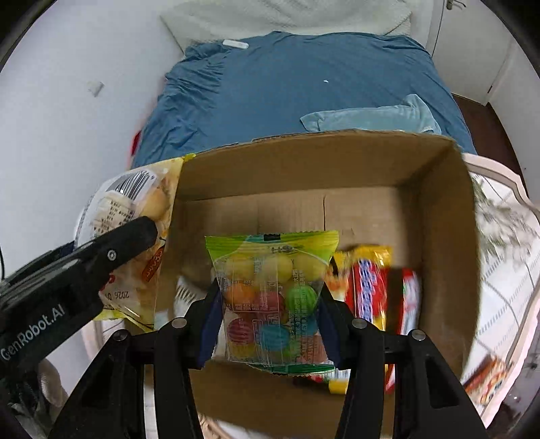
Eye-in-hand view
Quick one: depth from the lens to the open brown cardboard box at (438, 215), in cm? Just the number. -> 15.3
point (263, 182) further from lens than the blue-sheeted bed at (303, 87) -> no
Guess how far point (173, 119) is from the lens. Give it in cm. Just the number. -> 79.0
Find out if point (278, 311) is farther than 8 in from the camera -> no
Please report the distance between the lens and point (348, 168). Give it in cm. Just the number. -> 18.8
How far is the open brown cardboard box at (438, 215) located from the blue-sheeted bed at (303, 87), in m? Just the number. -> 0.783
